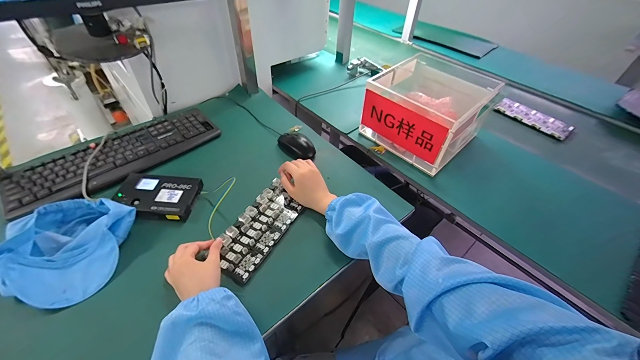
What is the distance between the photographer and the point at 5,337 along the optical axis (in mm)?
401

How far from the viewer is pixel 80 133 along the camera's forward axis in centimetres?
165.0

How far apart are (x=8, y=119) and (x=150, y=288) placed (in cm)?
210.1

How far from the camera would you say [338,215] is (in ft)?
1.611

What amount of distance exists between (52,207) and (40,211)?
0.017m

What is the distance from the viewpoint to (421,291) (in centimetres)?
34.7

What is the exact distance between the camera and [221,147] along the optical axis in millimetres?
707

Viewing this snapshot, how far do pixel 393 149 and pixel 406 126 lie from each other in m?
0.087

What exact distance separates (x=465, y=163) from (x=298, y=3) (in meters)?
0.706

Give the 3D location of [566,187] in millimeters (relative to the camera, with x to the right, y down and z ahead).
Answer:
(608, 18, 666)

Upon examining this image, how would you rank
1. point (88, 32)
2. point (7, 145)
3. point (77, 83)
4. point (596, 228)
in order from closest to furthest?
1. point (88, 32)
2. point (596, 228)
3. point (77, 83)
4. point (7, 145)

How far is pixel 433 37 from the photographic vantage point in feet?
4.060

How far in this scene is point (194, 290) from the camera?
401 millimetres

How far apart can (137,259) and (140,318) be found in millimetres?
195

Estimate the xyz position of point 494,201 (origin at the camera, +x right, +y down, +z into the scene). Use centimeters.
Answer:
(47.3, 5.8, 73.0)

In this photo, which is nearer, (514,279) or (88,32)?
(514,279)

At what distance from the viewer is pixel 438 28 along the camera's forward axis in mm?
1263

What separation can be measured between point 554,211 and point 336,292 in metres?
0.723

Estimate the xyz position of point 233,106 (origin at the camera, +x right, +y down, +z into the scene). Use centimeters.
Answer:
(-26.2, -22.1, 81.1)

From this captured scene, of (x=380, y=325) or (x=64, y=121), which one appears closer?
(x=380, y=325)

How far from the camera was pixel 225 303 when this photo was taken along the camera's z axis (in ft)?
1.274

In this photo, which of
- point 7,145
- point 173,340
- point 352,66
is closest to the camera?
point 173,340
